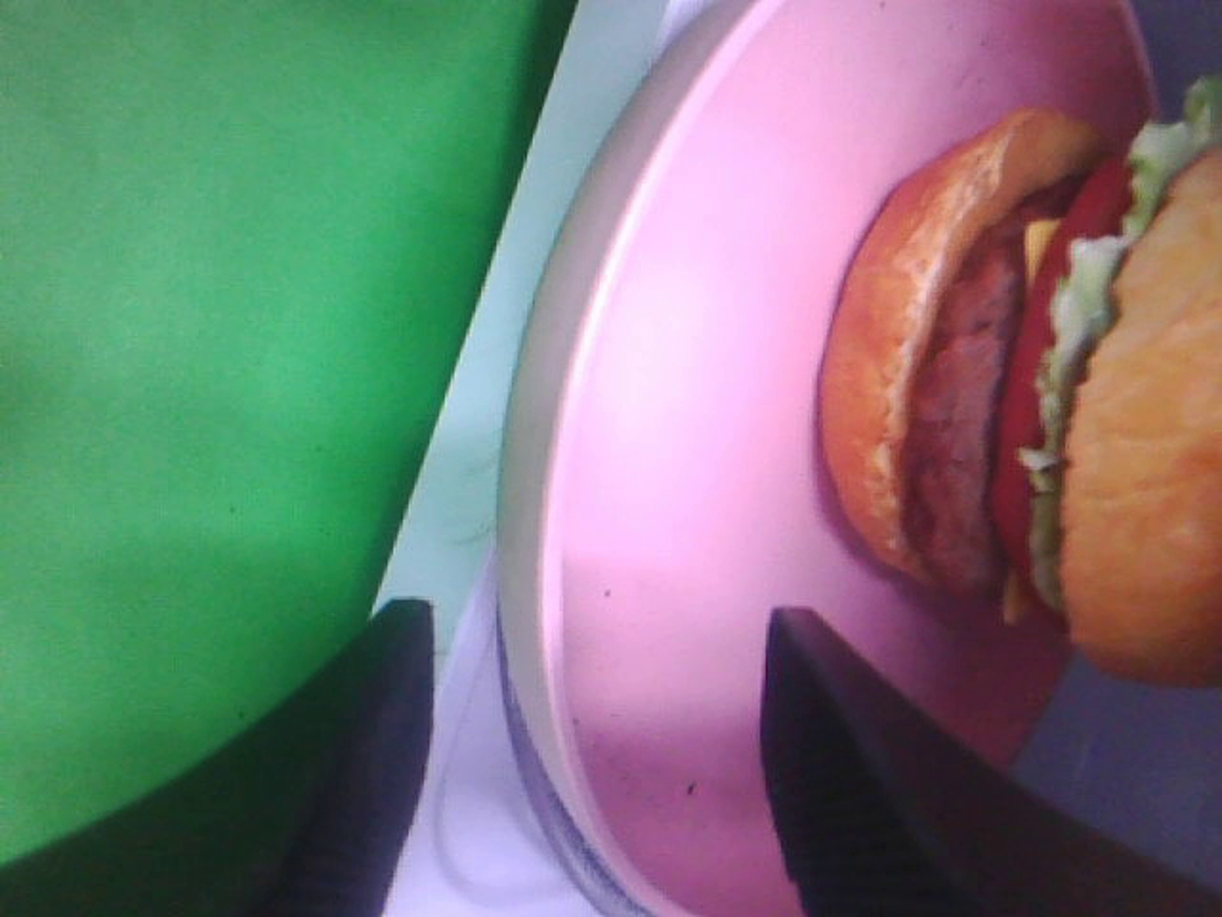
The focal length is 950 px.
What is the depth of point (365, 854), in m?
0.089
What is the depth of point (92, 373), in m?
0.153
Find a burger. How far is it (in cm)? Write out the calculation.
Pixel: (1020, 383)
Opposite edges: (1020, 109), (1020, 616)
Apparent size = 616 − 109 = 507 px
Physical size ≈ 11.3 cm
Distance = focal length × physical size ÷ apparent size = 950 × 11.3 ÷ 507 = 21.2 cm
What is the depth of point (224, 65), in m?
0.155
